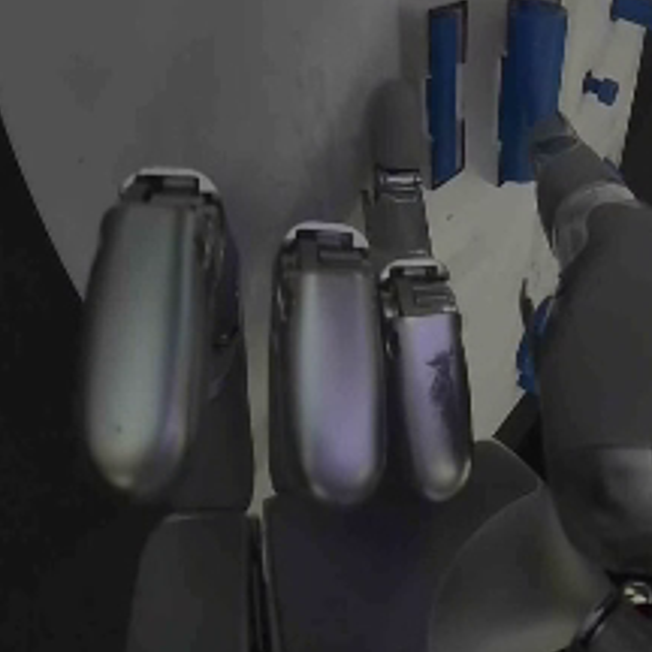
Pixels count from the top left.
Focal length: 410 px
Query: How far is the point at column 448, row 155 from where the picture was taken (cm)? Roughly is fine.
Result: 14 centimetres.
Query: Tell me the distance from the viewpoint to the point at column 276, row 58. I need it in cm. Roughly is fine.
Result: 10 centimetres.
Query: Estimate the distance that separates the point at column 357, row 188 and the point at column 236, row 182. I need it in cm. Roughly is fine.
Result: 4 centimetres.
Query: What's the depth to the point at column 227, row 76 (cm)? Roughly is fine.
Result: 10 centimetres.
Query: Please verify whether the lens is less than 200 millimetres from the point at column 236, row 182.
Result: Yes.
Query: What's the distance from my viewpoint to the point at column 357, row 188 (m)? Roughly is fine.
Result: 0.14 metres.
